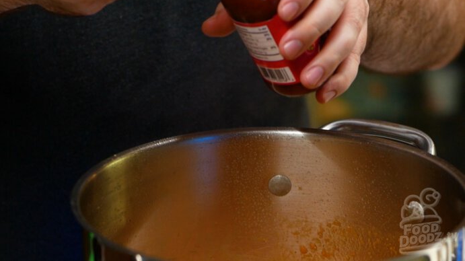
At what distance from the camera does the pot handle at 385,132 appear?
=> Roughly 78.9 centimeters
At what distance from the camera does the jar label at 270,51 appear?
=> Roughly 72.9 centimeters
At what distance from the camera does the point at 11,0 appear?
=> Roughly 76.5 centimeters
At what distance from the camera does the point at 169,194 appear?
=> Roughly 77.7 centimeters
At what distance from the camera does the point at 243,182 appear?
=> Roughly 78.7 centimeters
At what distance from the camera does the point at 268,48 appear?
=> Roughly 72.8 centimeters
